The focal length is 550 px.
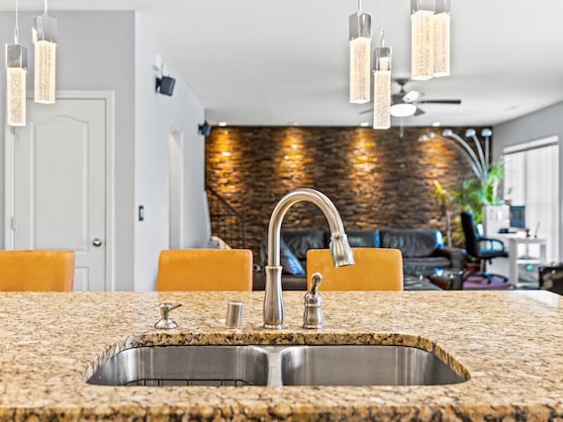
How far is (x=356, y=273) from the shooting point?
7.22 feet

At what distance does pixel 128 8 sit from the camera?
4.00m

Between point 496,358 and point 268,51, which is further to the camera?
point 268,51

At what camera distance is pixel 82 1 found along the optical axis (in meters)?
3.86

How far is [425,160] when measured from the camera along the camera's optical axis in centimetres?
998

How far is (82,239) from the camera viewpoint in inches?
161

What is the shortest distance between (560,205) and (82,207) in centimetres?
644

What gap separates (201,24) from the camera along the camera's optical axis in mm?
4339

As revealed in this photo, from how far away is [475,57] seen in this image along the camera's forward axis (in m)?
5.39

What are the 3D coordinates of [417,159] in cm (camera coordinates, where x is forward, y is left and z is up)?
(998, -244, 92)

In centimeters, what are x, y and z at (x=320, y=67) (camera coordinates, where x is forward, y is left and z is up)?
(578, -40, 150)

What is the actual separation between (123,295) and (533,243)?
22.9 ft

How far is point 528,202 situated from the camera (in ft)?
29.2

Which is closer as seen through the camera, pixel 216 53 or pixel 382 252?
pixel 382 252

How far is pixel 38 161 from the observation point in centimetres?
409

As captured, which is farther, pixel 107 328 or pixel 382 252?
pixel 382 252

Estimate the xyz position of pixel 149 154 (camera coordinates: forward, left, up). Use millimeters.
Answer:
(4609, 1101, 472)

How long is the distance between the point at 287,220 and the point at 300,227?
0.27 meters

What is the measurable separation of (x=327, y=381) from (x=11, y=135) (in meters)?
3.64

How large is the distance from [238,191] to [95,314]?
8.34 metres

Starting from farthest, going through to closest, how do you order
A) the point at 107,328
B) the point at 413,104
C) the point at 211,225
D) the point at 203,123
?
the point at 211,225, the point at 203,123, the point at 413,104, the point at 107,328

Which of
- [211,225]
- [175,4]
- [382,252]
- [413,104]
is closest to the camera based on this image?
[382,252]

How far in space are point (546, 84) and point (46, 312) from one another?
6553mm
